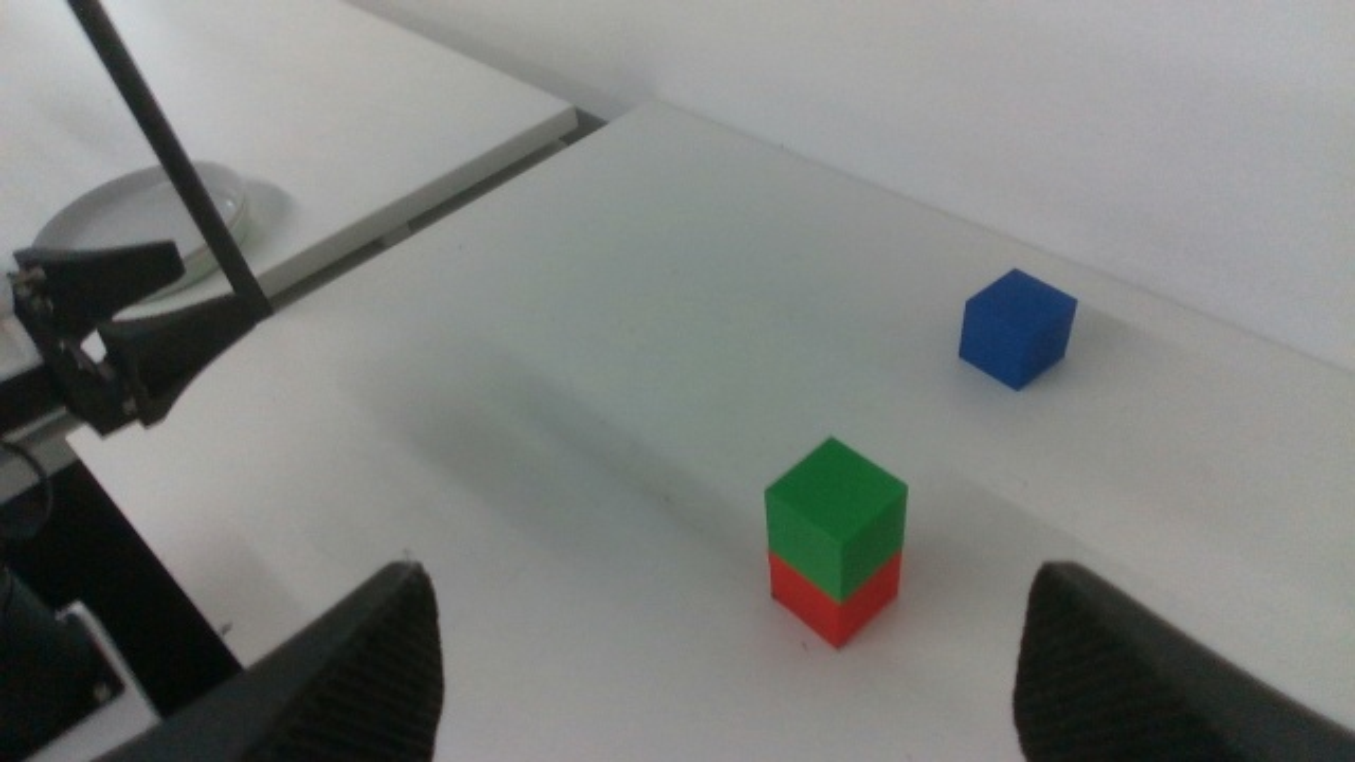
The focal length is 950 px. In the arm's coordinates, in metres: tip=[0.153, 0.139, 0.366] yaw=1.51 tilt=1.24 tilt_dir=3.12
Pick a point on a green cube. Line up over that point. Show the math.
Green cube: at (835, 500)
Spot straight below the gripper: below the image
Offset right in the image ≈ 0.047 m
Offset up in the image ≈ 0.246 m
Image right, in the arm's axes = (cos(yaw), sin(yaw)) = (cos(1.51), sin(1.51)) = (0.061, 0.998)
Image up, in the arm's axes = (-sin(yaw), cos(yaw)) = (-0.998, 0.061)
Move = offset right · image right + offset up · image up = 0.047 · (0.061, 0.998) + 0.246 · (-0.998, 0.061) = (-0.243, 0.062) m
Target = tip + move = (0.153, 0.139) + (-0.243, 0.062) = (-0.090, 0.201) m
Length of the move = √((-0.243)² + 0.062²) = 0.251 m
Already lined up (within 0.02 m)? 0.251 ≥ 0.02, so no
